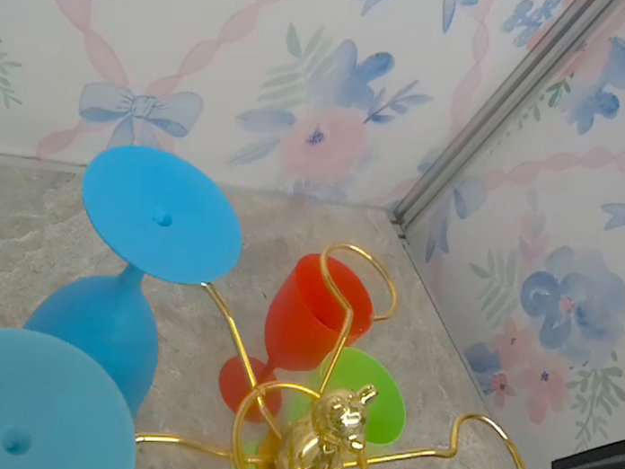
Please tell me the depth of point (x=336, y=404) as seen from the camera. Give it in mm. approx. 226 millimeters
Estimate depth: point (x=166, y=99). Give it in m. approx. 0.704 meters
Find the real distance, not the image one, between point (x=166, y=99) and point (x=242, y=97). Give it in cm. approx. 9.4 centimeters
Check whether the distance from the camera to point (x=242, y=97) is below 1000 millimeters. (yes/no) yes
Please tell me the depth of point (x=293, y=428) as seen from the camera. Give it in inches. approx. 9.4 inches
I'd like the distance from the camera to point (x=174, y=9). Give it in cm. approx. 63.1 centimeters
